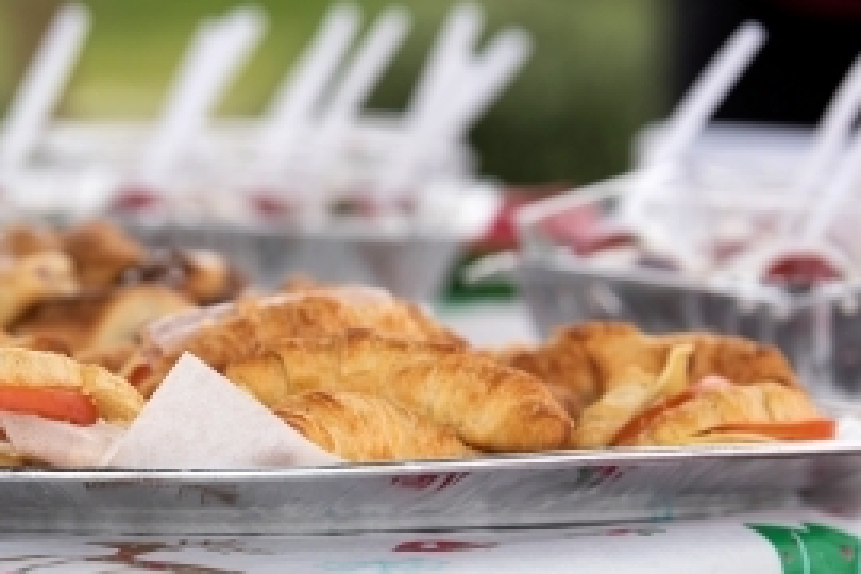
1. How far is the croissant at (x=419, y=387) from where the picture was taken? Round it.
5 ft
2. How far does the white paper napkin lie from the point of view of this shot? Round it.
4 ft
